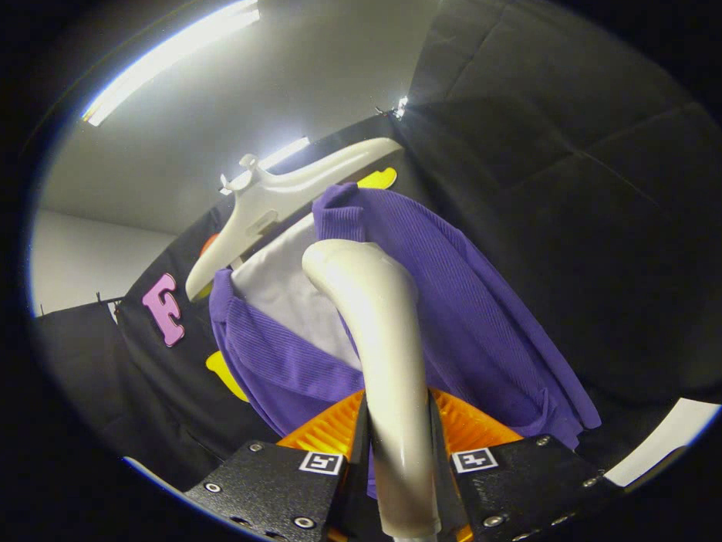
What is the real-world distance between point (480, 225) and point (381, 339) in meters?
0.81

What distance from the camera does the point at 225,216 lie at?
3.107 feet

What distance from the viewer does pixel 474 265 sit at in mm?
224

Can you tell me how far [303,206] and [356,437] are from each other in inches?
10.65

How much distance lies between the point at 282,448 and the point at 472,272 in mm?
214

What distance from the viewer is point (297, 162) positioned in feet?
3.15

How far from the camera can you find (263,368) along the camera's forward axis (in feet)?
0.73

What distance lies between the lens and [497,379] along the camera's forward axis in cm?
19.9

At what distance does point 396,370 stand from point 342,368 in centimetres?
13.1

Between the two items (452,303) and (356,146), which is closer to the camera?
(452,303)

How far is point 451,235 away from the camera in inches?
9.14

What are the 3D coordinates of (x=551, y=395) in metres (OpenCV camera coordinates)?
(0.203, 0.157, 0.184)

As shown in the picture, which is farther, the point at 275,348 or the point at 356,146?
the point at 356,146

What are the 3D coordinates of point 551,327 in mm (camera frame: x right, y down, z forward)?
(609, 209, 627)

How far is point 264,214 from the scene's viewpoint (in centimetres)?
29.2

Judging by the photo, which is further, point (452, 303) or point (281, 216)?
point (281, 216)

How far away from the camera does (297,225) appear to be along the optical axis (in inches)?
10.83
